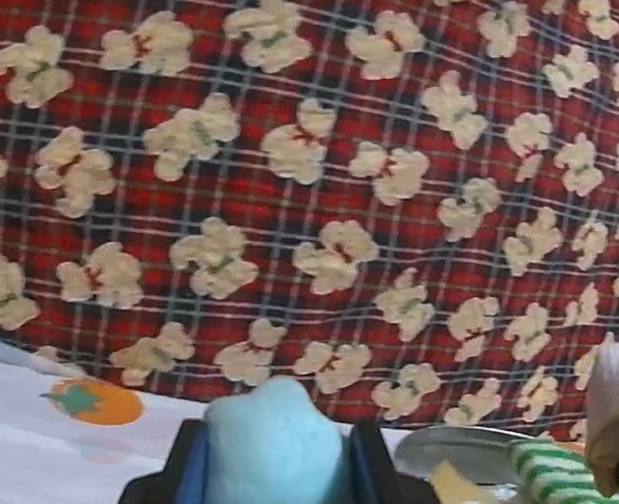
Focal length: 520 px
Which has more distance from the camera: the spot at pixel (580, 248) or the spot at pixel (278, 42)? Answer in a sentence.
=> Seen from the camera, of the spot at pixel (278, 42) and the spot at pixel (580, 248) the further one is the spot at pixel (580, 248).
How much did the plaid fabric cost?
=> I can't tell its price from the photo.
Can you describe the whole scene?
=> A red plaid cloth covered in cream teddy bears fills most of the view. Below it is a white surface with an orange and green design, and a light blue object sits between the dark gripper fingers. At the lower right, there is a round grey rim with a green and white striped item beside it.
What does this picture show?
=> It shows a soft-looking light blue object between dark gripper fingers, in front of a red plaid cloth printed with cream teddy bears.
The red plaid bear-print blanket at (211, 70) is how far from the camera? Answer in a sentence.
=> As far as I can tell, the red plaid bear-print blanket at (211, 70) is 0.422 metres from the camera.
If I'm looking through this camera, how far away is the point at (278, 476)? Answer in a sentence.
=> The distance between the lens and the point at (278, 476) is 0.104 metres.
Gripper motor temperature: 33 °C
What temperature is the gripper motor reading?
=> 33 °C
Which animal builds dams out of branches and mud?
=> Beavers build dams out of branches and mud.
